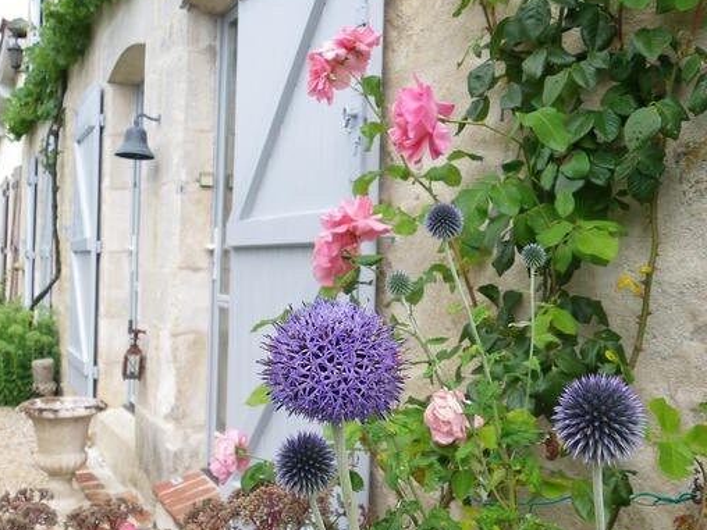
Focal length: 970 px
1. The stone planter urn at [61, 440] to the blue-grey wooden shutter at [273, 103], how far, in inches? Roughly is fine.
89 inches
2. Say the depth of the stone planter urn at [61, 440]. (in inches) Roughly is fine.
183 inches
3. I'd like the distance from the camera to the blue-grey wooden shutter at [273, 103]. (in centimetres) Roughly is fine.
321 centimetres
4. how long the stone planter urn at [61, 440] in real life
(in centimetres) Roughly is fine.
53 centimetres
